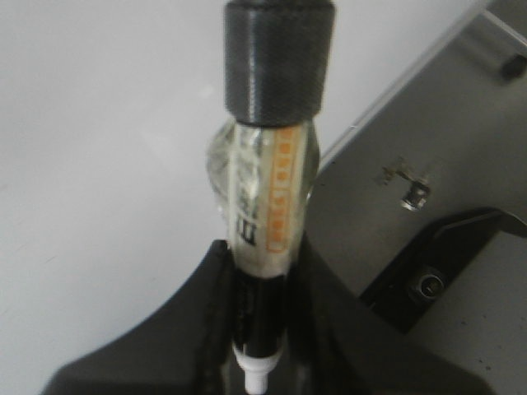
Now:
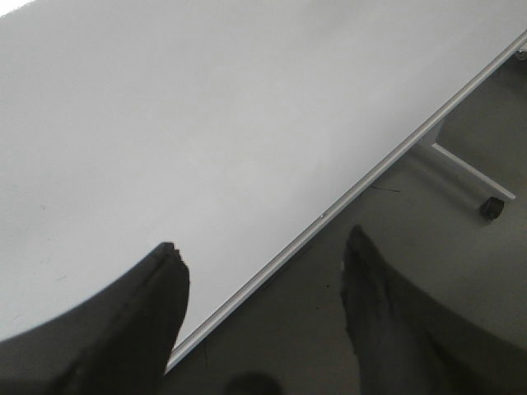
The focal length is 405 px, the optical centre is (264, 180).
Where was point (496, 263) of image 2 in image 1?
[510, 126]
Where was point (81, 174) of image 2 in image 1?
[42, 136]
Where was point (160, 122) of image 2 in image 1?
[137, 42]
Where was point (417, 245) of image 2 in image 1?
[429, 113]
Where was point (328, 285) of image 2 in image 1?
[334, 164]
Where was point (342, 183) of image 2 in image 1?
[374, 83]
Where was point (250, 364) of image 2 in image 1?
hidden
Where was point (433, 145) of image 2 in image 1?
out of view
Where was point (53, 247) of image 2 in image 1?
[31, 228]
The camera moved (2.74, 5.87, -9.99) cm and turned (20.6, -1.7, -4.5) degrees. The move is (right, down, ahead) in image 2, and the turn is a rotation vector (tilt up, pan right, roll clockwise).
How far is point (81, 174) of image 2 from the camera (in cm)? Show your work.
Match in image 1: (42, 136)
Lens distortion: small
With the camera's turn undone = (42, 136) rotated by (-20.6, 1.7, 4.5) degrees = (52, 266)
Shift in y = 266 - 174 = 92 px
Pixels from centre = 266 - 180 = 86 px
Depth = (focal length * move down - pixels from centre * move ahead) / shift = (405 * 5.87 - 86 * (-9.99)) / 92 = (2377.35 - (-859.14)) / 92 = 3236.49 / 92 = 35.2 cm
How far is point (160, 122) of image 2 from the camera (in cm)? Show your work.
Match in image 1: (137, 42)
Lens distortion: small
With the camera's turn undone = (137, 42) rotated by (-20.6, 1.7, 4.5) degrees = (162, 185)
Shift in y = 185 - 122 = 63 px
Pixels from centre = 185 - 180 = 5 px
Depth = (focal length * move down - pixels from centre * move ahead) / shift = (405 * 5.87 - 5 * (-9.99)) / 63 = (2377.35 - (-49.95)) / 63 = 2427.3 / 63 = 38.5 cm
